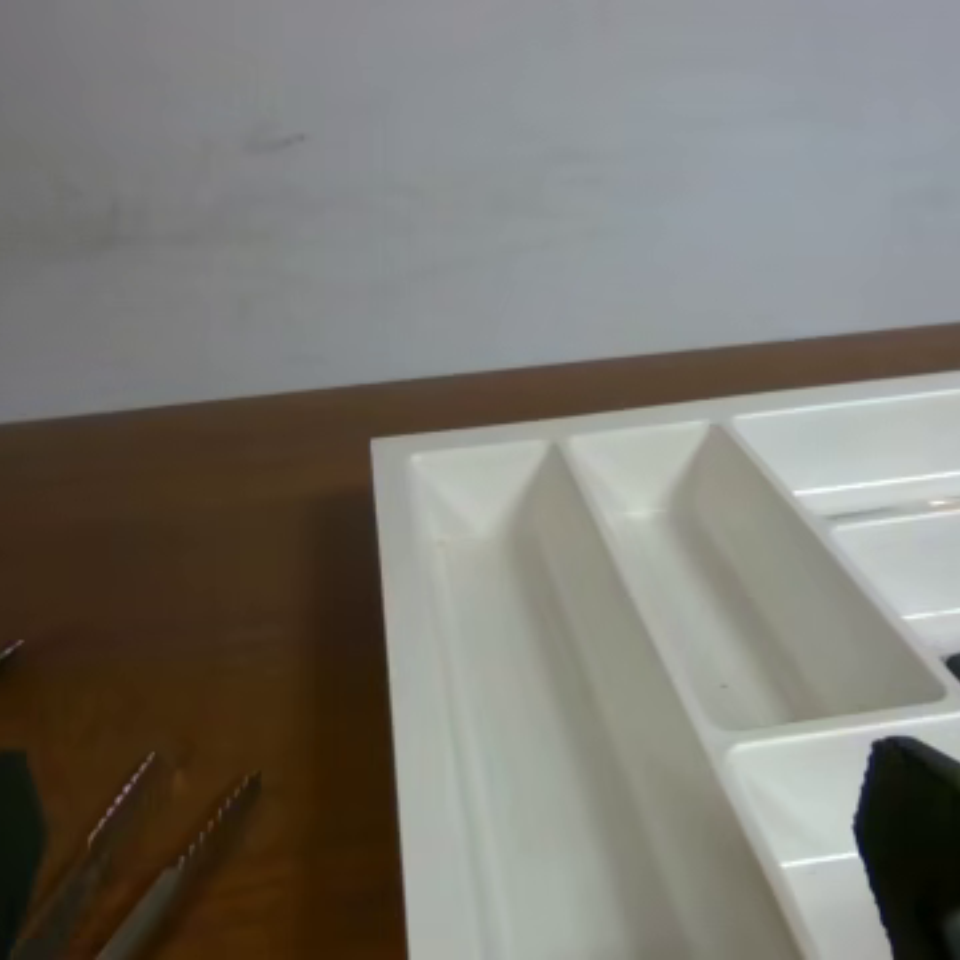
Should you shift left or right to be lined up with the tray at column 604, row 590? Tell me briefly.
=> The tray is positioned to the gripper's right.
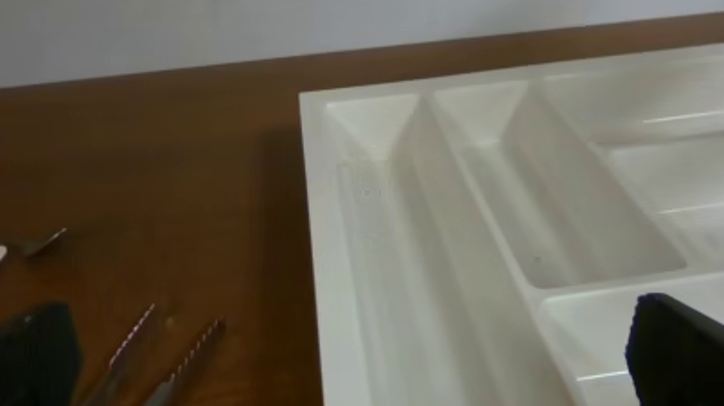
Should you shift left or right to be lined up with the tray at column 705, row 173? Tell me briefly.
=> The tray is positioned to the gripper's right.
